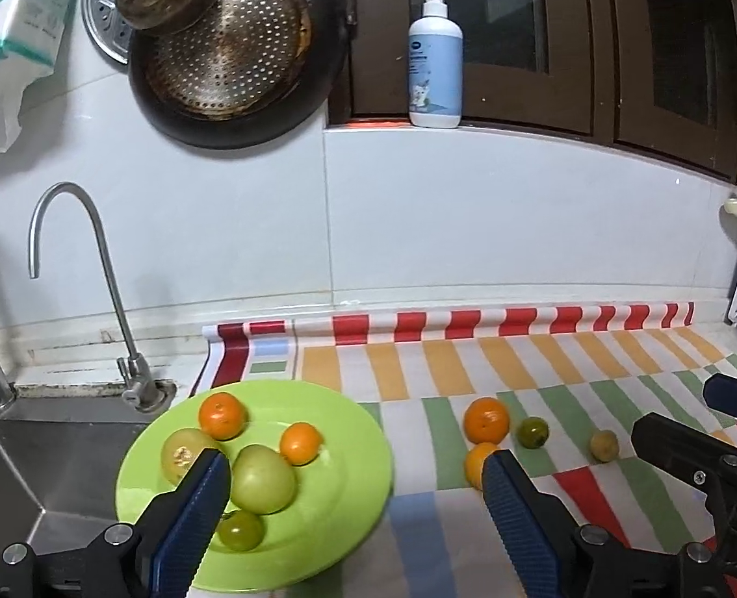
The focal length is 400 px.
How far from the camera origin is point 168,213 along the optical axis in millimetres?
411

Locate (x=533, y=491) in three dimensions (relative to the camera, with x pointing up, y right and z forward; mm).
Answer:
(-47, 42, 85)

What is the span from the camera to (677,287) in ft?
1.682

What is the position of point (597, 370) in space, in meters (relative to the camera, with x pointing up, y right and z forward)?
(-0.077, 0.274, 0.415)

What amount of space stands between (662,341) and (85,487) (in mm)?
745

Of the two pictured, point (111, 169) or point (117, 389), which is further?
point (117, 389)

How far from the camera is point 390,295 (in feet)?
1.574

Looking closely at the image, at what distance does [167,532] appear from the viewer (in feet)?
0.217

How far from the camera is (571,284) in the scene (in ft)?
1.623

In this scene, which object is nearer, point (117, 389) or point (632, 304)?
point (117, 389)

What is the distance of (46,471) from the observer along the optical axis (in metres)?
0.290

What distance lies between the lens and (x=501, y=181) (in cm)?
43.3

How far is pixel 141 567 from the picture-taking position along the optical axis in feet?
0.184

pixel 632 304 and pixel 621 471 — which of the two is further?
pixel 632 304

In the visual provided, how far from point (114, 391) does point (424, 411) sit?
37.0 centimetres

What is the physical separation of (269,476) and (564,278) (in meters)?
0.439

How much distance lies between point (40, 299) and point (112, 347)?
144mm

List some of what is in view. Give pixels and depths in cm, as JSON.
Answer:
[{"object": "green plate", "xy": [348, 480], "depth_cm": 27.4}]
